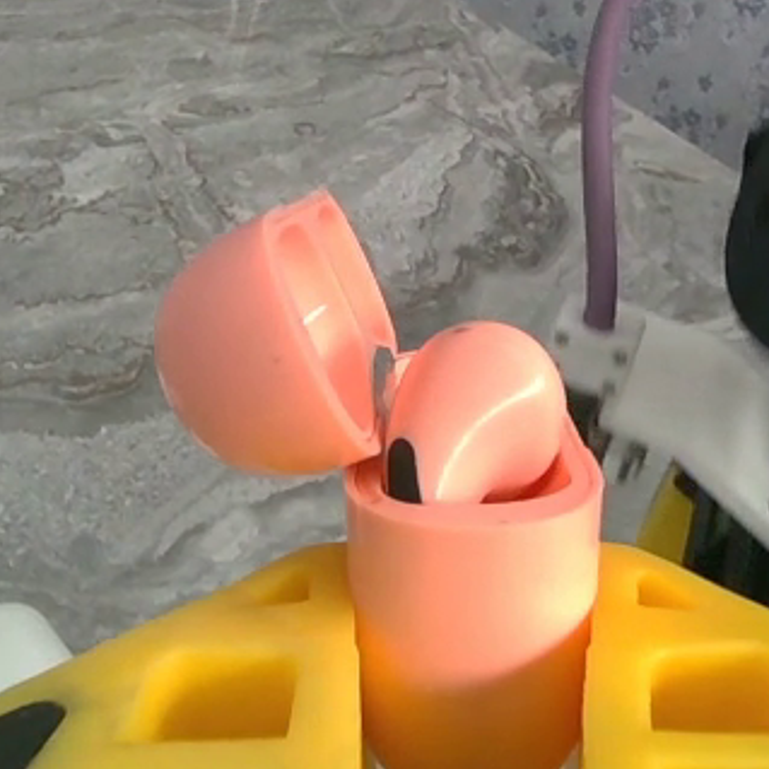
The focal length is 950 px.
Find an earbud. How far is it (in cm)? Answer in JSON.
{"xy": [478, 408], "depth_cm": 7.8}
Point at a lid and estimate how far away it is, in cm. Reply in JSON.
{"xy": [276, 326], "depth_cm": 7.6}
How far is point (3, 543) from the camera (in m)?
0.317
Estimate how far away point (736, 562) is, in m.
0.223
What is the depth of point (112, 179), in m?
0.460
